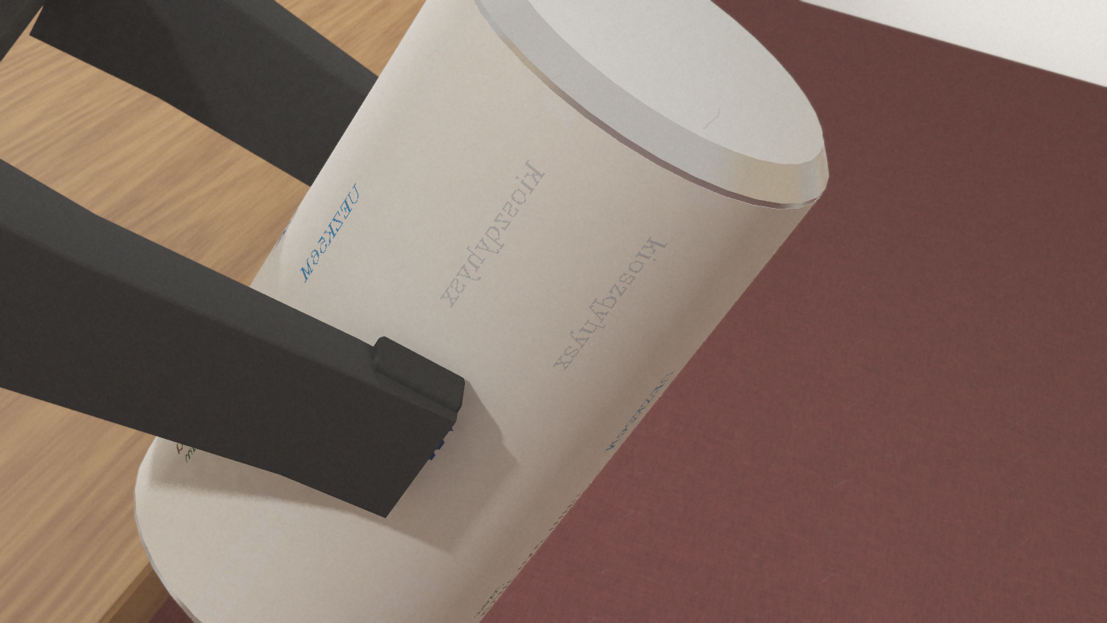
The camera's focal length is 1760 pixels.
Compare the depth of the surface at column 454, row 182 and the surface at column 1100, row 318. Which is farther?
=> I'd go with the surface at column 1100, row 318.
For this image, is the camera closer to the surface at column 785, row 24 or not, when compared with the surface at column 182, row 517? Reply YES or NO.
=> NO
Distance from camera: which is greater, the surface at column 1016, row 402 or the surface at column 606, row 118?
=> That would be the surface at column 1016, row 402.
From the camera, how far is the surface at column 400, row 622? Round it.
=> 0.29 m from the camera.
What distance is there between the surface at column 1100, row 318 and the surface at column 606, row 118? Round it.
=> 2.89 m
